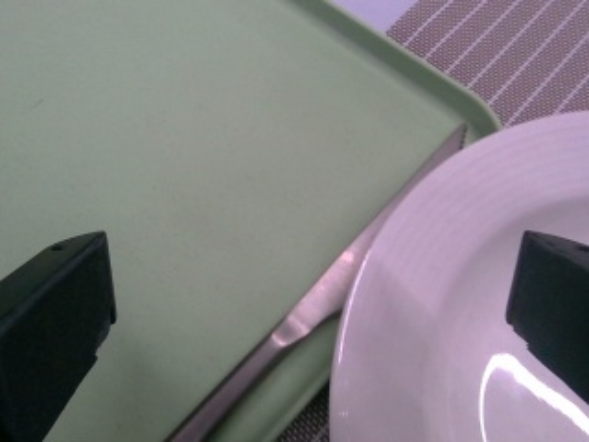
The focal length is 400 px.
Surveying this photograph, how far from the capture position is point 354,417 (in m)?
0.122

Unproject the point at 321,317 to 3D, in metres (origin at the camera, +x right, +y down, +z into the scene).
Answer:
(0.010, 0.039, 0.161)

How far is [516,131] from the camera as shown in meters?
0.151

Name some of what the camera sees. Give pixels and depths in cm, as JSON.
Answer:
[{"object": "plate", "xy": [453, 279], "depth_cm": 14.1}, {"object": "knife", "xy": [343, 271], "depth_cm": 16.7}]

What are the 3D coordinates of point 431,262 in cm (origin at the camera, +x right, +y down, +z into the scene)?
(4.7, 1.4, 14.0)

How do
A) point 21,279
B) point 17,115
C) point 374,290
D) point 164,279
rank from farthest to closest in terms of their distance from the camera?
point 17,115, point 164,279, point 374,290, point 21,279

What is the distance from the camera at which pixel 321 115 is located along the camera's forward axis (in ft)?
0.642

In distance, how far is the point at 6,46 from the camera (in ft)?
0.703

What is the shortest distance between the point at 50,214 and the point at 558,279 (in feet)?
0.634

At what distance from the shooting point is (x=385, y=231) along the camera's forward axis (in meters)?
0.139

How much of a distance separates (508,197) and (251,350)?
11.2cm

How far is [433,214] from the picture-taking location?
14.3cm

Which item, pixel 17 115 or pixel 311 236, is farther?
pixel 17 115

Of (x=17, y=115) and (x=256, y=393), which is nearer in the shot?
(x=256, y=393)

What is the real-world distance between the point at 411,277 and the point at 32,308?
112 millimetres

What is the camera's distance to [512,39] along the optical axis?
0.685 ft

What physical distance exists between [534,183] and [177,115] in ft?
0.519

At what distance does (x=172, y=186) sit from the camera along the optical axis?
18.4 centimetres
